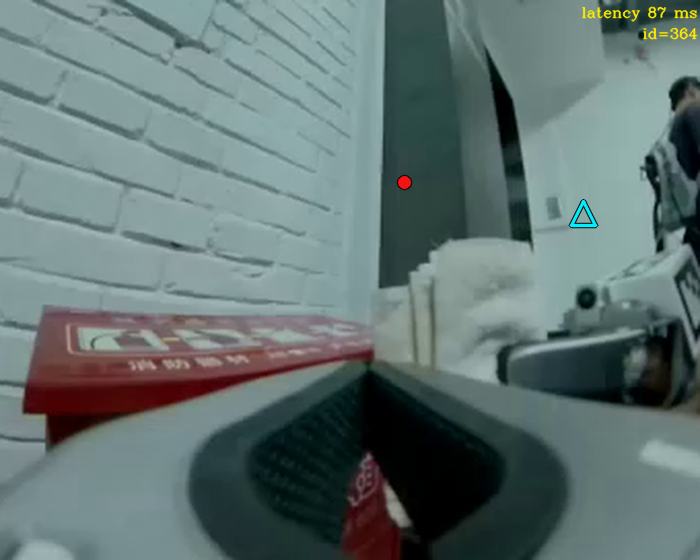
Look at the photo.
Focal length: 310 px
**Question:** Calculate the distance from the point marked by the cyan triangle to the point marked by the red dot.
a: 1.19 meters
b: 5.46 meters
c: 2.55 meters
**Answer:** c

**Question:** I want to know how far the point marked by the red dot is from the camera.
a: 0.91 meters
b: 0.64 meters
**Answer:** b

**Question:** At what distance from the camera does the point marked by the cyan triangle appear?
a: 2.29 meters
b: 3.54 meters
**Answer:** a

